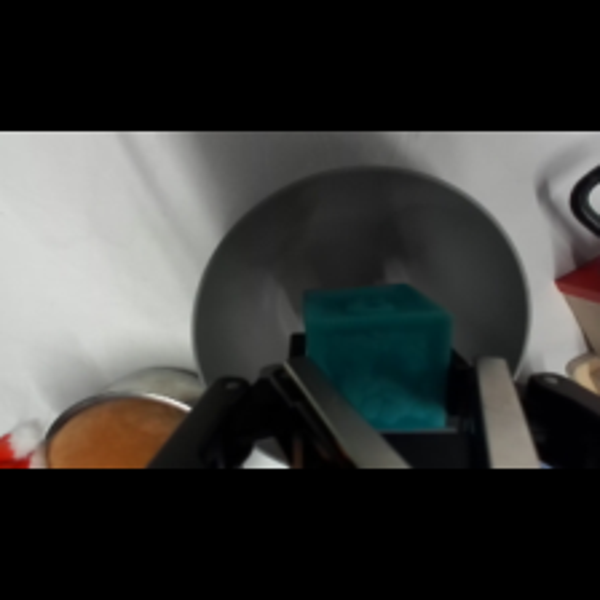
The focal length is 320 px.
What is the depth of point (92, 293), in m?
0.221
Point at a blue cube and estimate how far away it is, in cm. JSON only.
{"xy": [376, 341], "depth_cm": 11.8}
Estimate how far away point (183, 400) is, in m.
0.199
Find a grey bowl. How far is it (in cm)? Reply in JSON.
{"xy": [255, 269], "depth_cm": 19.2}
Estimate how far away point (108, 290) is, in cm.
22.1
